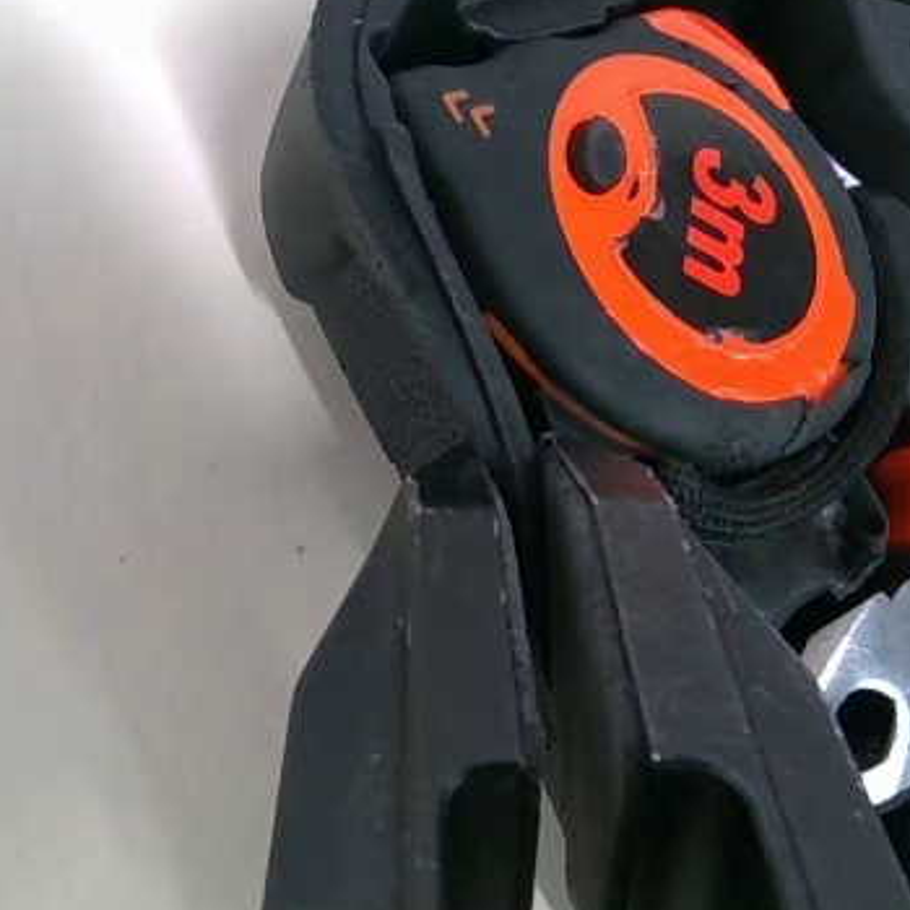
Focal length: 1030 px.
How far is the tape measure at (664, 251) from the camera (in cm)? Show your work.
True span ≈ 5.2 cm
Edge pixels: (566, 40), (764, 464)
Apparent span = √((764 - 566)² + (464 - 40)²) = 468 px
Depth = focal length × true span / apparent span = 1030 × 5.2 / 468 = 11.4 cm
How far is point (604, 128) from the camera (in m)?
0.112
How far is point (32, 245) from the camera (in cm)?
13.3
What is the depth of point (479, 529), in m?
0.079
